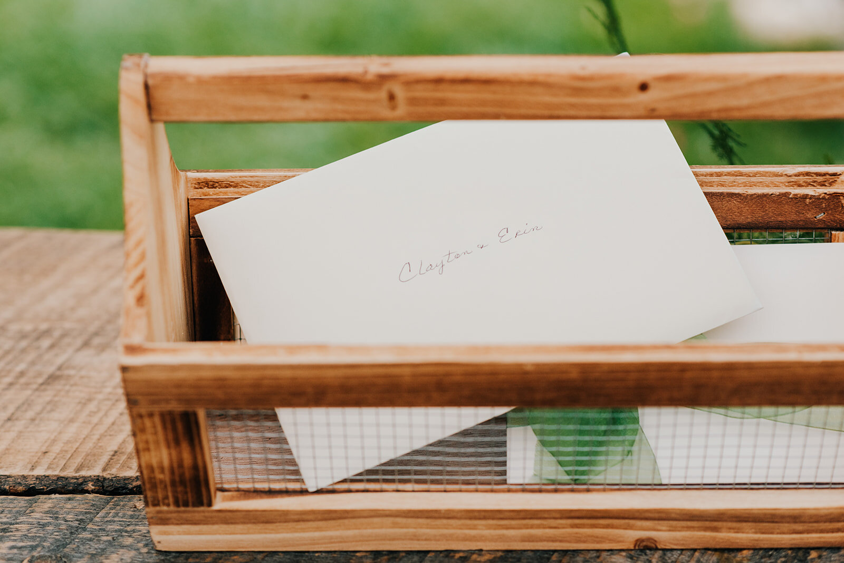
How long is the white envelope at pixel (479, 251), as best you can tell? ~212 millimetres.
